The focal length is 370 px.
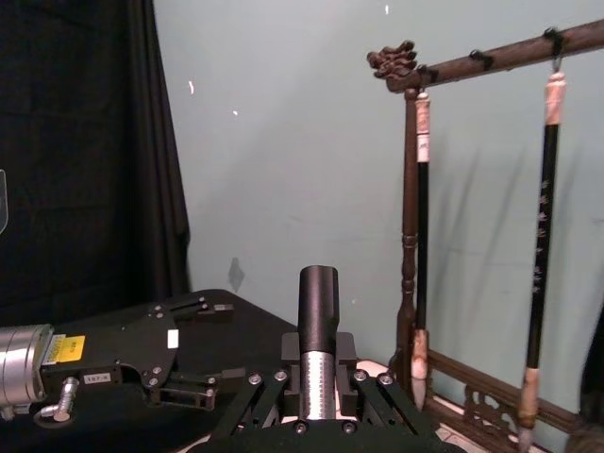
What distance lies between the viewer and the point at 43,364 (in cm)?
26.7

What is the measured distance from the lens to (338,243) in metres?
0.536

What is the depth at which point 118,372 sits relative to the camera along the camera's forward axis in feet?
0.916

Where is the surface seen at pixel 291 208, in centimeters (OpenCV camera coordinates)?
(-1.4, -3.0, 60.7)

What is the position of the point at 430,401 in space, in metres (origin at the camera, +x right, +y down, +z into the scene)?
(0.115, 0.153, 0.323)

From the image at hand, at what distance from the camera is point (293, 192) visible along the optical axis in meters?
0.599

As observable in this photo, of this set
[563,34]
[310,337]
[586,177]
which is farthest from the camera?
[586,177]

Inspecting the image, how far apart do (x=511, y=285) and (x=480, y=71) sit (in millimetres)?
212

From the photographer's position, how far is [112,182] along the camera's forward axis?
86.4 cm

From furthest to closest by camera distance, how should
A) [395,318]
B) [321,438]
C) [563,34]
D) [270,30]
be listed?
1. [270,30]
2. [395,318]
3. [563,34]
4. [321,438]

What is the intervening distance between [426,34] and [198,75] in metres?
0.527

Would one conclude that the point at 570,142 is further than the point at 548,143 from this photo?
Yes

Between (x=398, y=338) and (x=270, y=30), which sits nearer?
(x=398, y=338)

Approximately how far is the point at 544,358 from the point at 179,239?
2.619 feet

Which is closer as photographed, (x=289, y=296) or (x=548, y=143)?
(x=548, y=143)

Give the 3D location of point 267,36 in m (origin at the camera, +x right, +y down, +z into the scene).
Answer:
(-0.051, -0.303, 0.587)

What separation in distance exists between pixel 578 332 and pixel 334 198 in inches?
12.41

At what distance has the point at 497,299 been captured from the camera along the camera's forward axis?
1.210 ft

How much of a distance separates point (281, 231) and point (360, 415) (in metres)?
0.500

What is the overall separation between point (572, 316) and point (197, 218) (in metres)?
0.742

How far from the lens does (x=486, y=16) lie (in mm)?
342

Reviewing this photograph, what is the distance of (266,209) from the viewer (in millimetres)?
661

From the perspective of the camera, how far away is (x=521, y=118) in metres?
0.329
